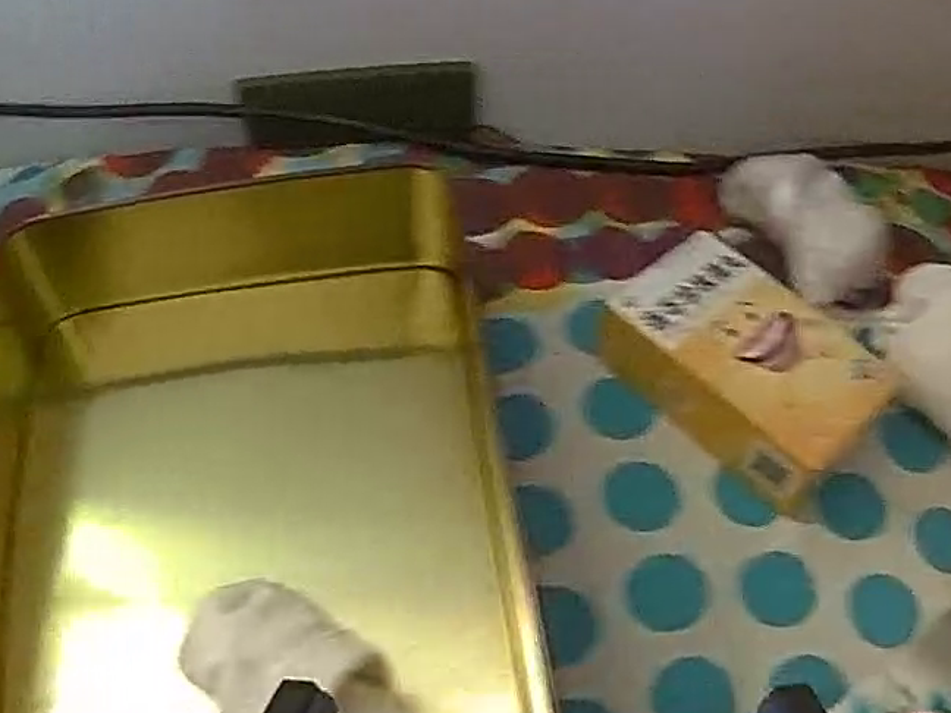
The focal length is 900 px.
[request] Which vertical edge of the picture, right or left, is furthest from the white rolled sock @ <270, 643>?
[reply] right
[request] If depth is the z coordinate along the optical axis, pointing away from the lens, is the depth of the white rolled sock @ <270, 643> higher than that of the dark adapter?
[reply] no
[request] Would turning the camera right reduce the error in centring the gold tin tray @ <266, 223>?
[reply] no
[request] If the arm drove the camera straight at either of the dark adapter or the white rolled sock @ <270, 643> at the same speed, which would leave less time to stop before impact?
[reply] the white rolled sock
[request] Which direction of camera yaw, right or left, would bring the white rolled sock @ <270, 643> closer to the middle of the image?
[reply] left
